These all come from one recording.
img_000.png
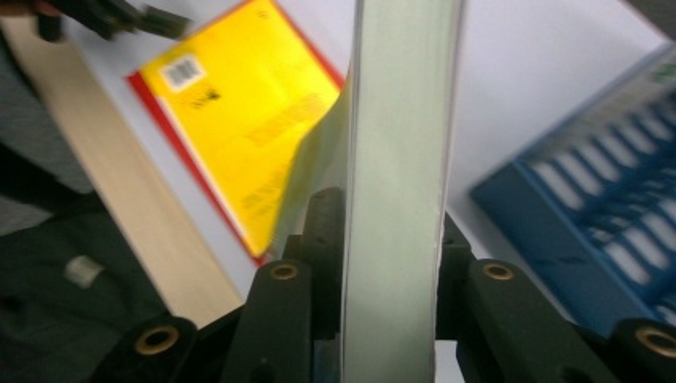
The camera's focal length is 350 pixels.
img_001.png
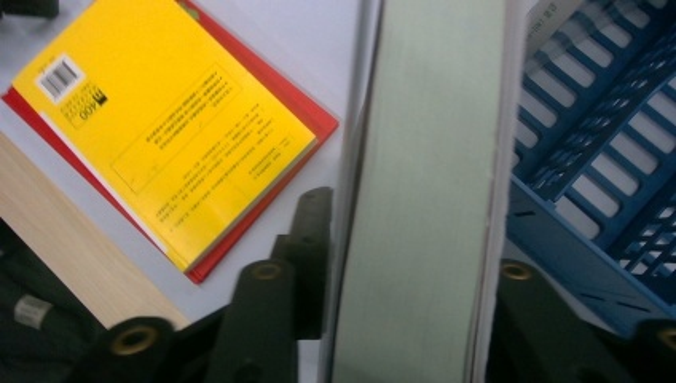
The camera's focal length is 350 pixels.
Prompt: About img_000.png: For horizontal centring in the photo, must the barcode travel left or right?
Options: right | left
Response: right

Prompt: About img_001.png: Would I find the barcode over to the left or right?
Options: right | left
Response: left

